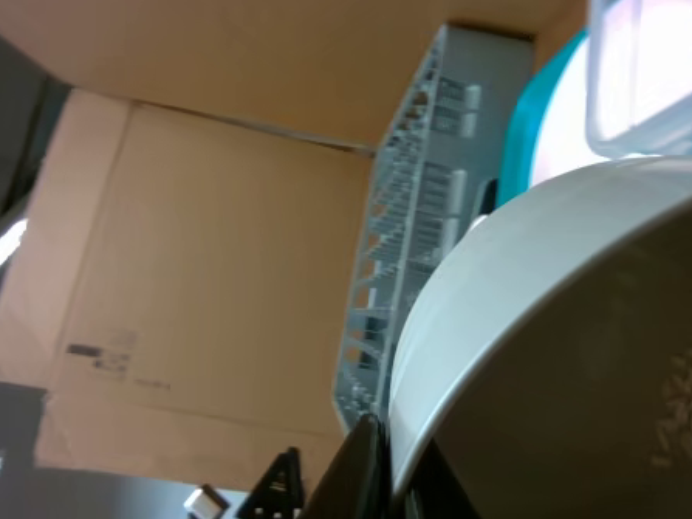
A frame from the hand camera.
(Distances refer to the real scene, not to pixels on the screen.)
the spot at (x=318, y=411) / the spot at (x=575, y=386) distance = 107.6 centimeters
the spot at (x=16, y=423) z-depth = 311.8 centimeters
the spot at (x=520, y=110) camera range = 49.5 centimeters
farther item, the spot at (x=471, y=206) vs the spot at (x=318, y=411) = The spot at (x=318, y=411)
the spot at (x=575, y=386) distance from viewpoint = 12.5 centimeters
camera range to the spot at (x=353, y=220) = 121.0 centimeters
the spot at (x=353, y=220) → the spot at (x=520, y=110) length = 73.4 centimeters
